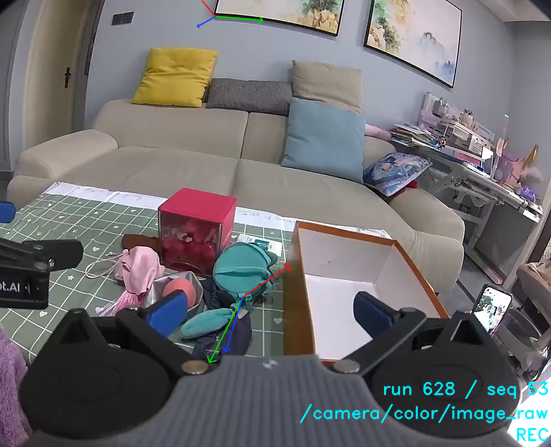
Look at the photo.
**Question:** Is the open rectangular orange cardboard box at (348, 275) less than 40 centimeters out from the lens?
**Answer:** No.

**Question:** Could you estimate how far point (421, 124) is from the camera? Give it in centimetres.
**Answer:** Close to 145.4 centimeters.

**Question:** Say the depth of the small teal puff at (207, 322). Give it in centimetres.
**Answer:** 32.4 centimeters.

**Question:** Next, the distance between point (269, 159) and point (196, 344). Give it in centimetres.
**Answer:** 115.6 centimeters or so.

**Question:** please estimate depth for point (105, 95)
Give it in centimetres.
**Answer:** It's roughly 129.6 centimeters from the lens.

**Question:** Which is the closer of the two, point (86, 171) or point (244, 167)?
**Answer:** Point (86, 171).

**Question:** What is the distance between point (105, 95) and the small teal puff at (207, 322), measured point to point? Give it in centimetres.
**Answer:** Around 176.1 centimeters, point to point.

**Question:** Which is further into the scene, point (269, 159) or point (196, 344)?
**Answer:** That would be point (269, 159).

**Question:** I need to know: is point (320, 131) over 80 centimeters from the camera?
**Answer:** Yes.

